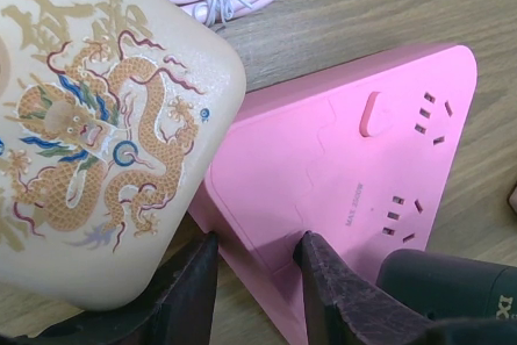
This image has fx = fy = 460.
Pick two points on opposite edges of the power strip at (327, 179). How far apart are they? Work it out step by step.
Physical size ≈ 12.5 cm
Opposite edges: (235, 271), (462, 46)
Size in the image = sqrt((462 - 235)^2 + (271 - 46)^2) = 320 px
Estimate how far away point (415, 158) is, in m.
0.18
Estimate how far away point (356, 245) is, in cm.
16.7
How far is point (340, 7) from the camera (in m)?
0.19
